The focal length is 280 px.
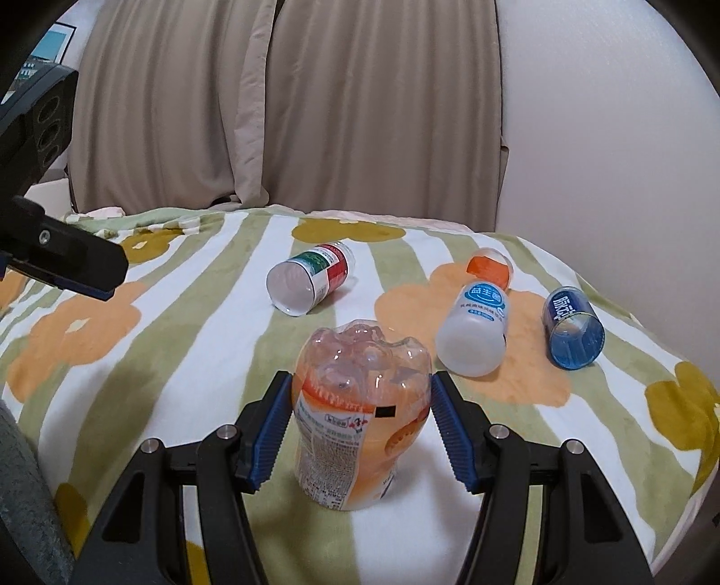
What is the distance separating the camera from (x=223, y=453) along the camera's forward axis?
0.063m

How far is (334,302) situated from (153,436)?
9.04 inches

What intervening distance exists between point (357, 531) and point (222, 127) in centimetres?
112.7

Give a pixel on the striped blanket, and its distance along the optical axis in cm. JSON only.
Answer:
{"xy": [216, 350], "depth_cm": 22.2}

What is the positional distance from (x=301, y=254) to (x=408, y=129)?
0.864 meters

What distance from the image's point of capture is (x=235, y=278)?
0.364m

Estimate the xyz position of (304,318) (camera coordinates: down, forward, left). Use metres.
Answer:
(0.013, 0.284, 0.059)

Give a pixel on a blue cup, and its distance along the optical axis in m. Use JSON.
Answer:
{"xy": [572, 328], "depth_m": 0.210}

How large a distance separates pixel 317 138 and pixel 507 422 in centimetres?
100.9

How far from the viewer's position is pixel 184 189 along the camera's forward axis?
79.8 centimetres

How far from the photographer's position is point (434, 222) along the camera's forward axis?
38.05 inches

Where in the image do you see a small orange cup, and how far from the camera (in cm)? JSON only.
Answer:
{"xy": [488, 268], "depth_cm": 35.9}

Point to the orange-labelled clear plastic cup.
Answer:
(360, 405)

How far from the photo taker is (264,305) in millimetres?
306

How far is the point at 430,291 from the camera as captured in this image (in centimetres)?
35.2

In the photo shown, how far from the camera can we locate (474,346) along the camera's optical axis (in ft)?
0.644

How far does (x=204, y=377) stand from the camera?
7.45 inches

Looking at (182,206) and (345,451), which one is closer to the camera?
(345,451)

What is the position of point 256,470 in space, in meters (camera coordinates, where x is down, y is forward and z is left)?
(0.046, 0.063, 0.029)

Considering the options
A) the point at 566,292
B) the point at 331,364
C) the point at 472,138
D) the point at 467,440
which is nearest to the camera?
the point at 467,440

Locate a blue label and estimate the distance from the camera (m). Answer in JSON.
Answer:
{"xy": [485, 294], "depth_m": 0.220}

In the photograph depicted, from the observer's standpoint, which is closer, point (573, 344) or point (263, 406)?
point (263, 406)

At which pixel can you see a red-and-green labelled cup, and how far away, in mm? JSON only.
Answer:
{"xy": [311, 275], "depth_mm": 275}
